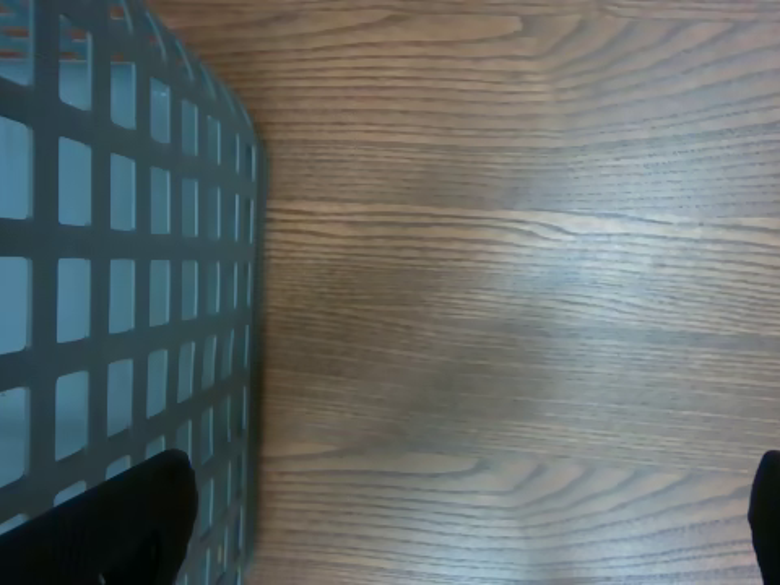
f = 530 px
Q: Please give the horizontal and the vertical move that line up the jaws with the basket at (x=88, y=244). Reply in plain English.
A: Move 5.2 inches to the left and 0.3 inches up to align with the basket at (x=88, y=244).
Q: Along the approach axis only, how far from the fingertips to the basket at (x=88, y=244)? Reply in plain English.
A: 4.0 inches forward.
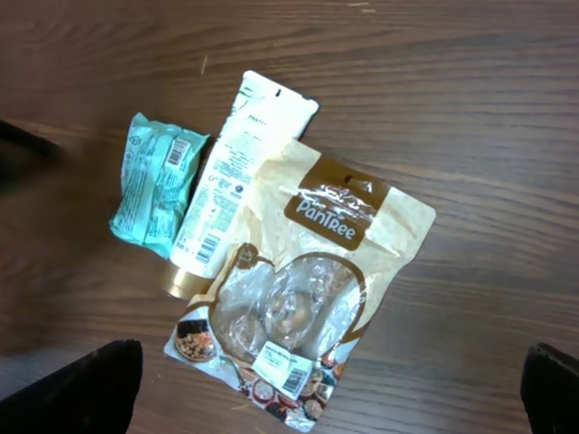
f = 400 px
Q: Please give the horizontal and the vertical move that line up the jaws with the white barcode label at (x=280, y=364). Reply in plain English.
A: Move 1.7 inches to the left and 7.2 inches down to align with the white barcode label at (x=280, y=364).
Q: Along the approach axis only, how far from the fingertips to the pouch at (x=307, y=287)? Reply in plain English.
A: 8.3 inches forward.
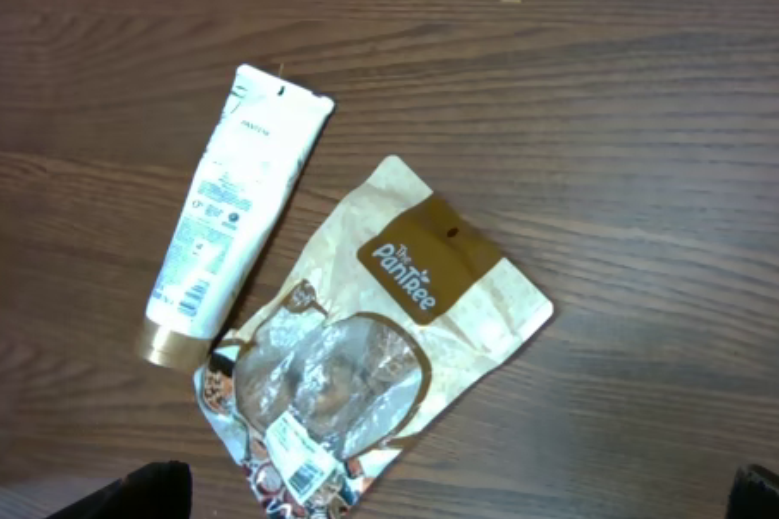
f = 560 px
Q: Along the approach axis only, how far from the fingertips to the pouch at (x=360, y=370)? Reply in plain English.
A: 8.8 inches forward.
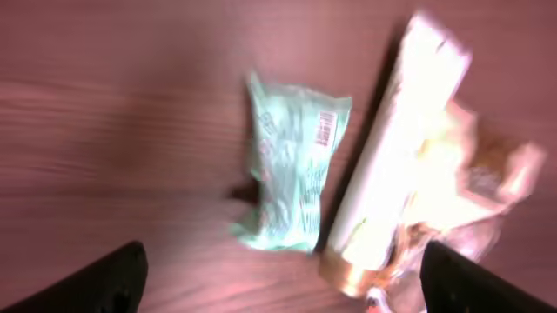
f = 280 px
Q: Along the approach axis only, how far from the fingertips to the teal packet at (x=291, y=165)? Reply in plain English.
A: 4.5 inches forward.
